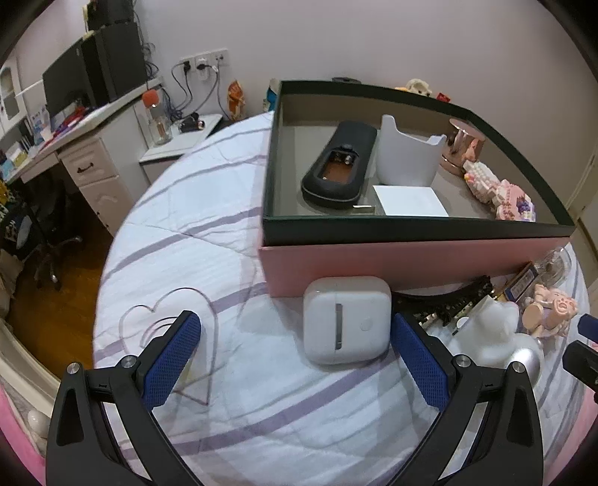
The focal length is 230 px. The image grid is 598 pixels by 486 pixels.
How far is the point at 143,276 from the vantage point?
4.99 inches

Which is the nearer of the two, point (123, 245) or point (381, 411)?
point (381, 411)

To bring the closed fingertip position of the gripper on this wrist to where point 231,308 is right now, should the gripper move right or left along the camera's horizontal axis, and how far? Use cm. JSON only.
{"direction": "left", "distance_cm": 3.3}

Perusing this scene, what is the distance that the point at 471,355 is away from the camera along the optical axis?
0.072 m

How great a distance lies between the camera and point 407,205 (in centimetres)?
13.0

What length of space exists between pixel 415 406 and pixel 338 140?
0.214 metres

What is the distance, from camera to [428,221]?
0.083 meters

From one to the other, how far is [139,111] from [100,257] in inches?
34.02

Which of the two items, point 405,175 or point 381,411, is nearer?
point 381,411

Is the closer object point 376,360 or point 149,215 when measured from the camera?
point 376,360

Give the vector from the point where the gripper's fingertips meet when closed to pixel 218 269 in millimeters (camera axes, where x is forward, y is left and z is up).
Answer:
(1, 44, 21)

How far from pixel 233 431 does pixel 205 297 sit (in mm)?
74

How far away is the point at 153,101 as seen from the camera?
66.2 centimetres

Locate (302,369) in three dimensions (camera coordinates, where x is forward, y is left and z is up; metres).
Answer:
(0.098, -0.004, -0.059)

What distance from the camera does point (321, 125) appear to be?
249 mm

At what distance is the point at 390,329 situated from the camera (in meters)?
0.100

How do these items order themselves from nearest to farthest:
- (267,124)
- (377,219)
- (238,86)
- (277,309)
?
1. (377,219)
2. (277,309)
3. (267,124)
4. (238,86)

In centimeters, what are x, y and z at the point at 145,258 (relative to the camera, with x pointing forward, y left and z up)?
(13.5, 10.2, -0.9)

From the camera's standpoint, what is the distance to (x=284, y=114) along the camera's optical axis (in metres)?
0.246

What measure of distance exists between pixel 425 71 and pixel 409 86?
262 millimetres

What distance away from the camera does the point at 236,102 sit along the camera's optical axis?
0.858m

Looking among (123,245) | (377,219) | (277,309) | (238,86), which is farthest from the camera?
(238,86)

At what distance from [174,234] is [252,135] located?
0.154 metres

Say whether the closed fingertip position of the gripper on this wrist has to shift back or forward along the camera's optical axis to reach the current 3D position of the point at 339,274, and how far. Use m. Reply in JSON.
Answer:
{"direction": "back", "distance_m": 0.024}

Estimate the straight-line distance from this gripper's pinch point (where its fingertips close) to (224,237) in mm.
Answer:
62

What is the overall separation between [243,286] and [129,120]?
986 mm

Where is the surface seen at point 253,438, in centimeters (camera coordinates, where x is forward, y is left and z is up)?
(7.6, 1.8, -8.7)
